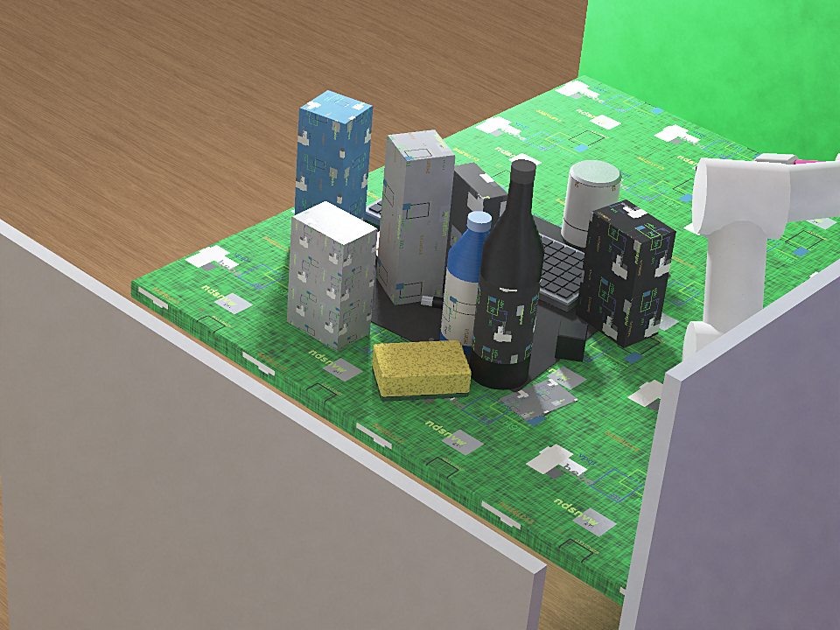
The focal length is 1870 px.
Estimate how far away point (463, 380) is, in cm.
231.1
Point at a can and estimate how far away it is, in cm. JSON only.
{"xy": [587, 196], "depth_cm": 259.5}
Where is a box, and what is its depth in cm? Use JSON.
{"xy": [333, 154], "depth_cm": 251.1}
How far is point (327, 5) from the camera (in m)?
5.087
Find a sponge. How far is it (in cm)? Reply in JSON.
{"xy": [421, 370], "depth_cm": 230.2}
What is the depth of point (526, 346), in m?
2.322
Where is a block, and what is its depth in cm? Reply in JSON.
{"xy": [571, 340], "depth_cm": 239.4}
